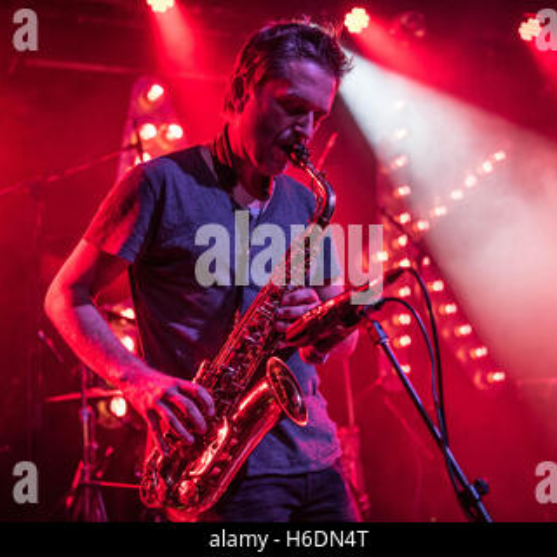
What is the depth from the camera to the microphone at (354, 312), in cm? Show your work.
Opposite edges: (285, 332), (408, 270)
Actual size across the view ≈ 39.5 cm
Size in pixels = √((408 - 285)² + (332 - 270)²) = 138 px
Focal length ≈ 670 px
Depth = focal length · actual size / size in pixels = 670 · 39.5 / 138 = 191.8 cm
